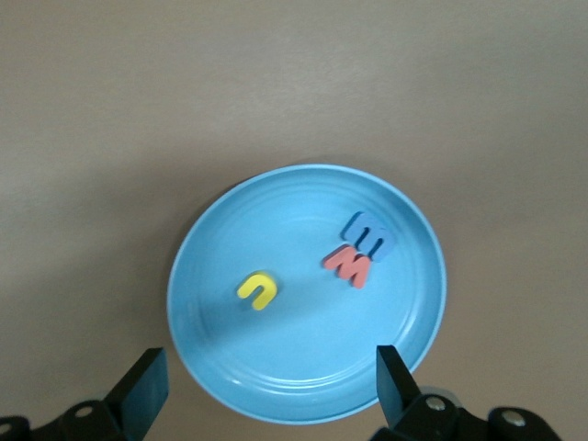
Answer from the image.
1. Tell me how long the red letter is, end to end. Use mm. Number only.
31
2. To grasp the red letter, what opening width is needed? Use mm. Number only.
20
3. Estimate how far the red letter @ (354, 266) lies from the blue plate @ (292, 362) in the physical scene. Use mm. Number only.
91
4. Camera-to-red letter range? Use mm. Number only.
261
